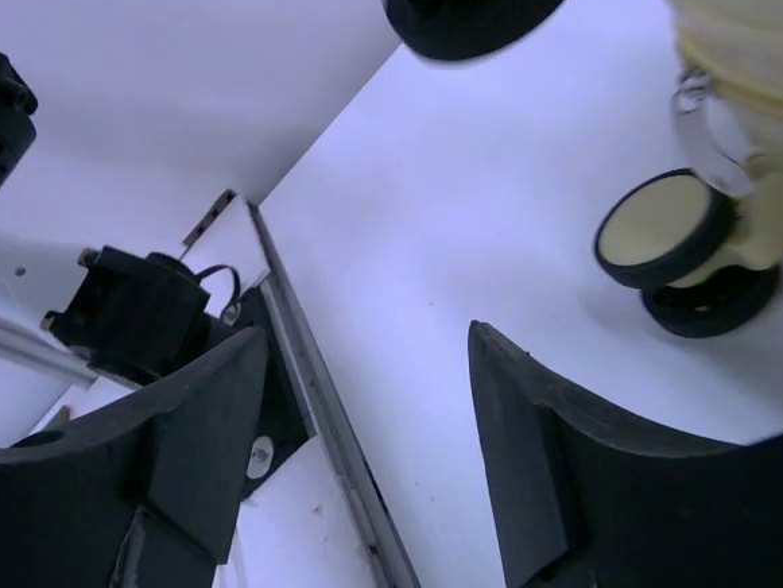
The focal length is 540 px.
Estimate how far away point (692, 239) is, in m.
0.20
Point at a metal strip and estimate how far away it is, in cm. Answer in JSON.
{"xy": [316, 386], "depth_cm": 38.4}
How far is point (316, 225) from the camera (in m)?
0.51
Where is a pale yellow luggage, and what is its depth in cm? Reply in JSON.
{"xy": [747, 22], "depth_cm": 15.5}
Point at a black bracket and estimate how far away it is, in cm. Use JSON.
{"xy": [140, 312], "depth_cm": 33.1}
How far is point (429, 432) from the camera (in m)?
0.29
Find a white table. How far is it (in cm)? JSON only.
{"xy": [491, 184], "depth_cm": 36.1}
